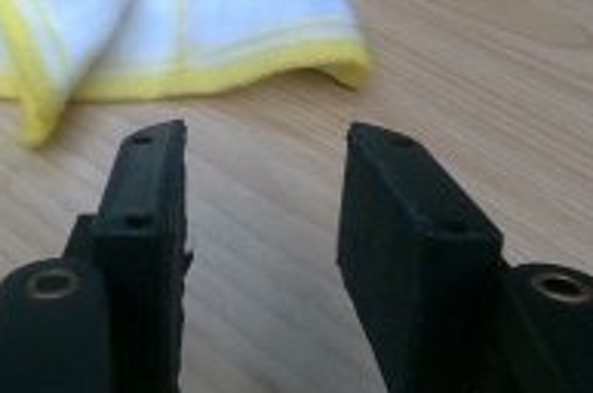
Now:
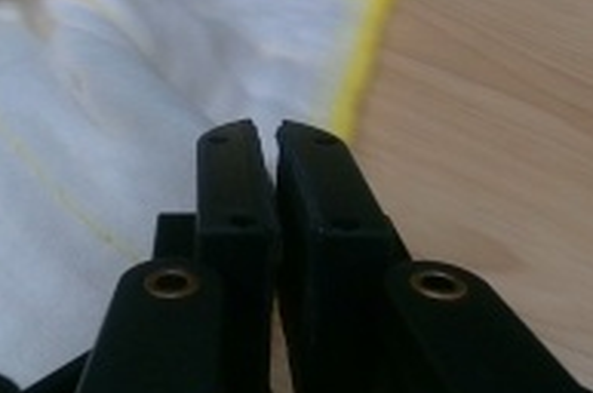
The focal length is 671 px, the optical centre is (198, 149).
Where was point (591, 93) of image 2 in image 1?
out of view
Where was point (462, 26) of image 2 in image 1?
out of view
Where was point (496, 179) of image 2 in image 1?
out of view
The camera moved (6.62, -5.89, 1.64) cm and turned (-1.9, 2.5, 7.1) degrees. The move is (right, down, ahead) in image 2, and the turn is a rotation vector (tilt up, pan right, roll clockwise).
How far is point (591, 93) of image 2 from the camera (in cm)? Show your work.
In image 1: out of view, so can't triangulate
Depth ≈ 19.8 cm
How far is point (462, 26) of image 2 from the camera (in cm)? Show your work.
In image 1: out of view, so can't triangulate
Depth ≈ 21.2 cm
